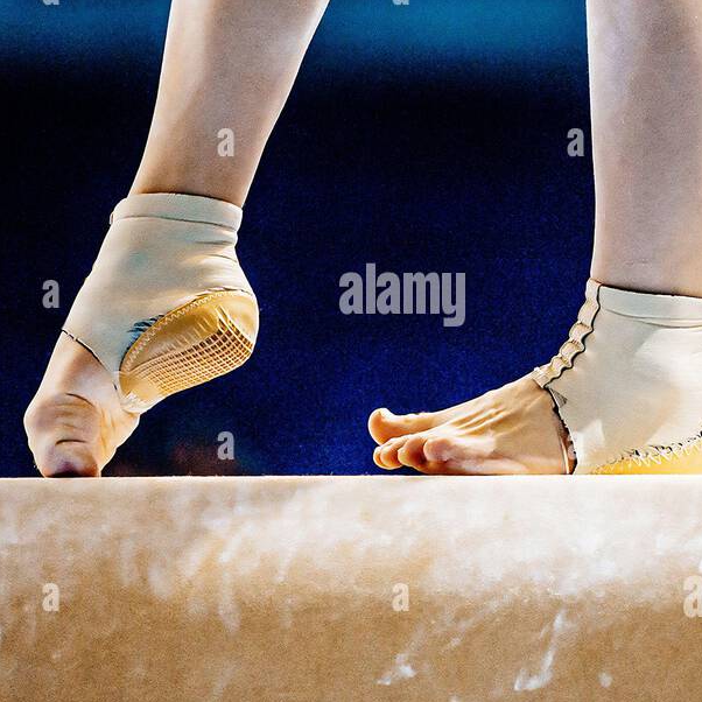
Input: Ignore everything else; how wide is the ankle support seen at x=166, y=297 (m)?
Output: It's about 0.115 m across.
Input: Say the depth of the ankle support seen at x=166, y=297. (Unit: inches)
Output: I'd say 52.2 in.
